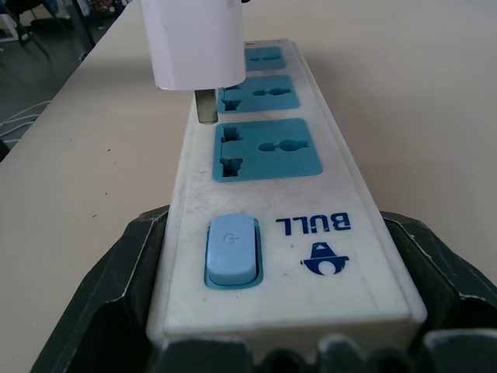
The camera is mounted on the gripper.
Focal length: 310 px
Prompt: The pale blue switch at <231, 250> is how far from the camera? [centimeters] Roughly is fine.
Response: Around 7 cm.

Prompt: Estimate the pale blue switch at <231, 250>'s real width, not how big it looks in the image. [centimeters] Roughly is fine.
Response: Something like 1 cm.

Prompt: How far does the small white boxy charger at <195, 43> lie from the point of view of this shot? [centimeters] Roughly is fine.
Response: It's about 7 cm away.

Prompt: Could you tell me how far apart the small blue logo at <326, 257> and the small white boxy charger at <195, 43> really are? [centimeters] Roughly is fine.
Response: The distance is about 6 cm.

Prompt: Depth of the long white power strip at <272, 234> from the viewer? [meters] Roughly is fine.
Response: Estimated at 0.07 m.

